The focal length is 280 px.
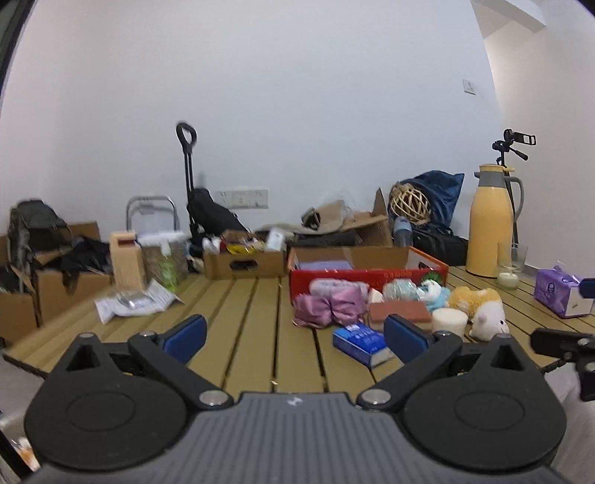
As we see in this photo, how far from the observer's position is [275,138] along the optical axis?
1.236 meters

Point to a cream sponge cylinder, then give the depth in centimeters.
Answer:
[449,322], 36.6 centimeters

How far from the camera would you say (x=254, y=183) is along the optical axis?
4.177 ft

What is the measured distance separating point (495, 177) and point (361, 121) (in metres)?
0.794

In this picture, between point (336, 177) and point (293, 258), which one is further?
point (336, 177)

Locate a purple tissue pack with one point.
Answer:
(562, 292)

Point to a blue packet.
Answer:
(361, 343)

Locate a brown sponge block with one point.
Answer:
(402,313)

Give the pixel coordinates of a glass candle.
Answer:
[511, 266]

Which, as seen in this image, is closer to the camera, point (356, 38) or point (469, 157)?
point (356, 38)

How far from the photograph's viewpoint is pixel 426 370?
0.228 ft

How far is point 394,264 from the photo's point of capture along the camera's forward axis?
2.398 feet

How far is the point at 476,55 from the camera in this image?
1141 mm

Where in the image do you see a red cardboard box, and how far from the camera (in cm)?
(366, 277), 51.1 cm

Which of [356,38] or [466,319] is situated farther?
[356,38]

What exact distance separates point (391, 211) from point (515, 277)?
756 millimetres

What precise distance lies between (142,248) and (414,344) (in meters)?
0.674

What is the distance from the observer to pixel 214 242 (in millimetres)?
750

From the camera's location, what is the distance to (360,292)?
439 millimetres

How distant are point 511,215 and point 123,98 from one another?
178.7cm

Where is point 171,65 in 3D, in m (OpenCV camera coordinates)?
(-0.659, -0.970, 1.129)

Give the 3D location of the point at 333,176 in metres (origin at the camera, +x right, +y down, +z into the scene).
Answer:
(0.176, -0.339, 1.276)

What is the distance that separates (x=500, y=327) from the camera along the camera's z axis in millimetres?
316
